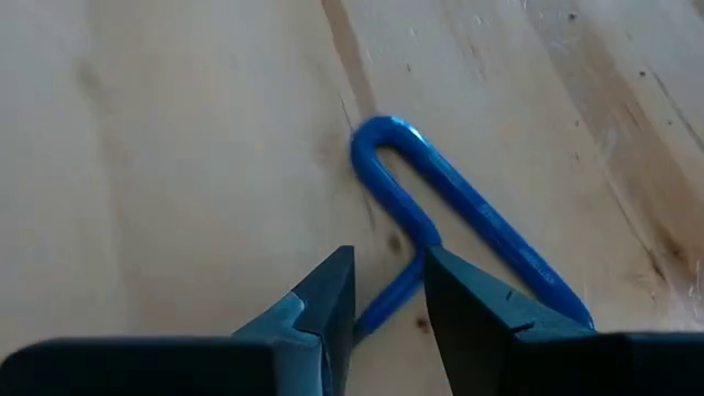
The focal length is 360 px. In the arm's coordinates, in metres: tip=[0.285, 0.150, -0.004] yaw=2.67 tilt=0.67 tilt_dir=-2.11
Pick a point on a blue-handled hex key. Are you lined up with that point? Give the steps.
Blue-handled hex key: at (484, 224)
Going straight down, the gripper lands at: (389, 262)
Offset right in the image: about 0.032 m
Offset up in the image: about 0.012 m
Image right, in the arm's axes = (cos(yaw), sin(yaw)) = (cos(2.67), sin(2.67)) = (-0.891, 0.454)
Image up, in the arm's axes = (-sin(yaw), cos(yaw)) = (-0.454, -0.891)
Move = offset right * image right + offset up * image up = 0.032 * (-0.891, 0.454) + 0.012 * (-0.454, -0.891) = (-0.034, 0.004) m
Target = tip + move = (0.285, 0.150) + (-0.034, 0.004) = (0.251, 0.154) m
Distance to move = sqrt((-0.034)^2 + 0.004^2) = 0.034 m
Lined up (within 0.02 m)? 0.034 >= 0.02, so no
